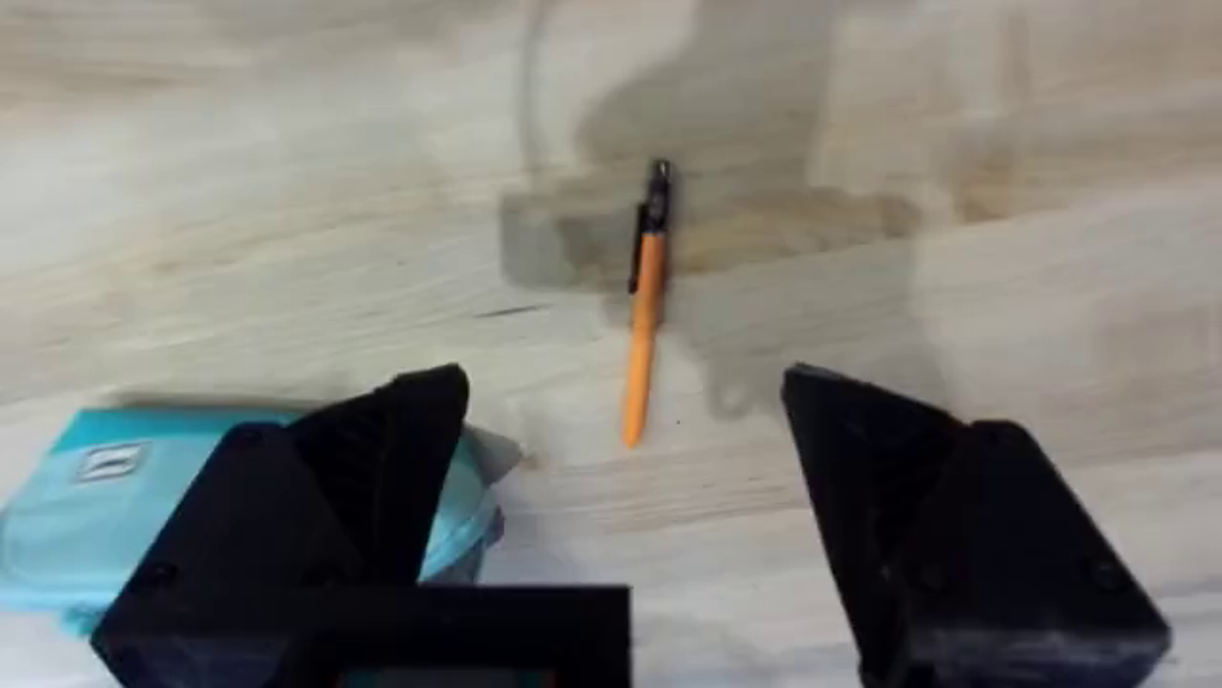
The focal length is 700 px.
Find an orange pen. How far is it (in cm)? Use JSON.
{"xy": [646, 283], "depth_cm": 33.0}
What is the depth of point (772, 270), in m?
0.332
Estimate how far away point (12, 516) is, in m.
0.337
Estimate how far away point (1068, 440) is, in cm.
34.9
